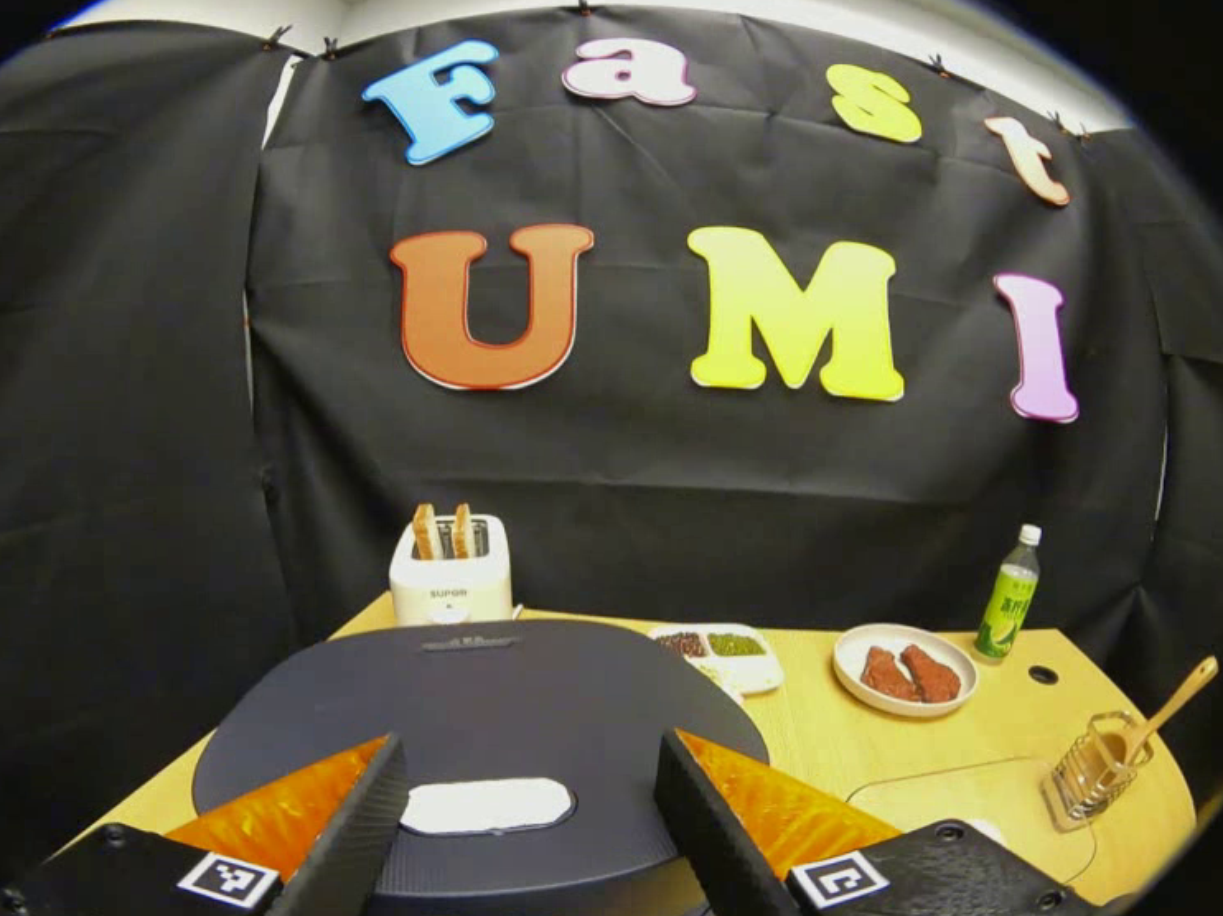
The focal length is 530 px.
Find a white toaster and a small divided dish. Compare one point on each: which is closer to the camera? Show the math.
White toaster: at (450, 567), depth ≈ 56.9 cm
Small divided dish: at (721, 653), depth ≈ 62.7 cm
Comparison: 56.9 < 62.7
Closer: white toaster
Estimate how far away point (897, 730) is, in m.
0.443
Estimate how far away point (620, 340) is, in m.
0.758
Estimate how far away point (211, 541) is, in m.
0.805
